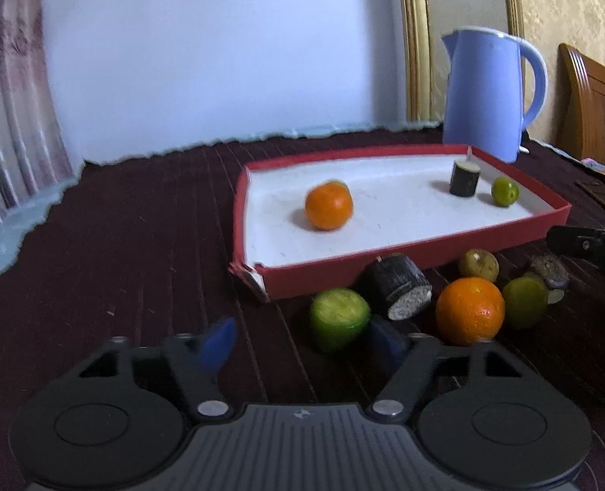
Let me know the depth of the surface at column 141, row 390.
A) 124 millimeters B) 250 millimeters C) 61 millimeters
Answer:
C
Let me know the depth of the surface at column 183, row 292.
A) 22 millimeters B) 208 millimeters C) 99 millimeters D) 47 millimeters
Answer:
B
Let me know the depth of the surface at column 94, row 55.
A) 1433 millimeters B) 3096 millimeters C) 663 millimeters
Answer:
C
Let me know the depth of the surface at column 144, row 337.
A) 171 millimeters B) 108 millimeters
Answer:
A
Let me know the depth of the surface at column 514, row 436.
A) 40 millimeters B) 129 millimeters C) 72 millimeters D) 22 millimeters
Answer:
A
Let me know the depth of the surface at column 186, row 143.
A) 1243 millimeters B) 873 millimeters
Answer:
B
